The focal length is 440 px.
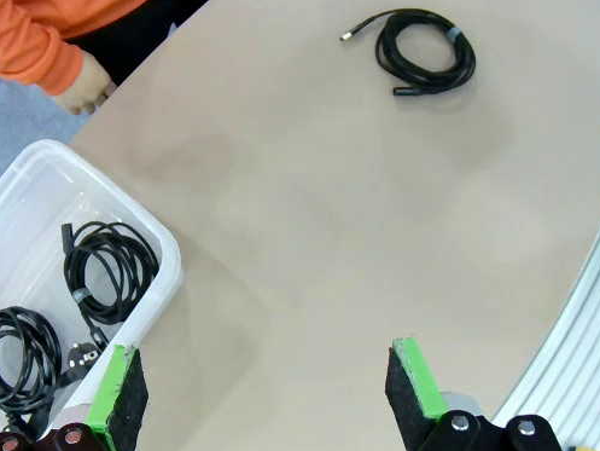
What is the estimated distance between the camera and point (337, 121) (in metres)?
0.501

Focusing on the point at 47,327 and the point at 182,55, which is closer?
the point at 47,327

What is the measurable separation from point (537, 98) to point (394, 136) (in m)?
0.220

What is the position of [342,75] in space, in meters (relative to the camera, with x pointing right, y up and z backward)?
(0.053, 0.183, -0.515)

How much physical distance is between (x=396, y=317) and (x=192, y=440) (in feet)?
0.837

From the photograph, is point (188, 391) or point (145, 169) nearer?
point (188, 391)

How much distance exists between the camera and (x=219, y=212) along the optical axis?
0.477m

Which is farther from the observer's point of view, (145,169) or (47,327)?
(145,169)

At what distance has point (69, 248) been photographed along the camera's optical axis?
41.6 centimetres

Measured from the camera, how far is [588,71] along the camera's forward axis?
0.523 metres

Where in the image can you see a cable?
(425,52)

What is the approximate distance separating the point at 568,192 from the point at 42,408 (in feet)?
2.181

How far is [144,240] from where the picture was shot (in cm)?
45.2

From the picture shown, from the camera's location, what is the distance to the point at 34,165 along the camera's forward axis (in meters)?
0.380

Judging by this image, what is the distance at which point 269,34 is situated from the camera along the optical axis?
0.531 meters

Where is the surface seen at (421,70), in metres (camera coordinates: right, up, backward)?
(0.150, 0.188, -0.499)

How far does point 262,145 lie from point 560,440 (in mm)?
626

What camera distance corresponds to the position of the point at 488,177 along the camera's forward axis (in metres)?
0.485
